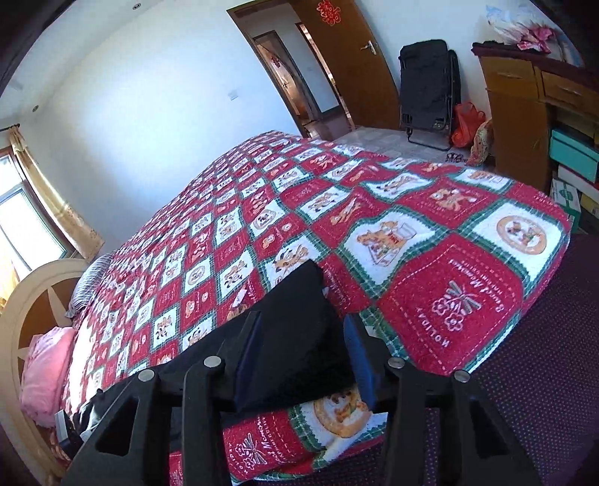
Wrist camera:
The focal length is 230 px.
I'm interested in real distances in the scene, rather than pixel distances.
Prompt: How much is the distance from the spot at column 206, row 146 to the spot at column 267, row 317?
Response: 2.41 m

Prompt: Find the quilt and give the pixel.
Response: column 374, row 209

Prompt: Could you estimate how far the spot at column 329, row 117 is from the camera?
Response: 3.70 m

